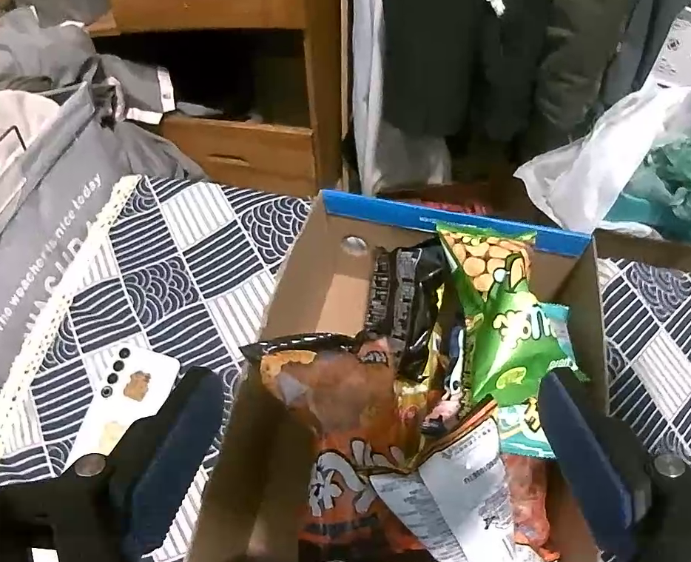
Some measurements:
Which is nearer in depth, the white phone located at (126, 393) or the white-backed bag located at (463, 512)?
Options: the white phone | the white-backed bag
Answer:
the white-backed bag
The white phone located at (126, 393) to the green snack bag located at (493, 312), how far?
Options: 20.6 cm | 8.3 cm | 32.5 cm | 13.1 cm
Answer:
32.5 cm
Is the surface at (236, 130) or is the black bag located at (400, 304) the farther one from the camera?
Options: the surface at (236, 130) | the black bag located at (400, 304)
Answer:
the surface at (236, 130)
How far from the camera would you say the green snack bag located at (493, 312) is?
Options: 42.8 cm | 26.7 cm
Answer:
26.7 cm
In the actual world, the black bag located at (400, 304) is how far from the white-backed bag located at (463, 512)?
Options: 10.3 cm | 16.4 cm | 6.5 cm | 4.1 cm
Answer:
16.4 cm
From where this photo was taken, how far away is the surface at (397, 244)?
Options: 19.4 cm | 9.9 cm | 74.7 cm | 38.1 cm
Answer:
38.1 cm
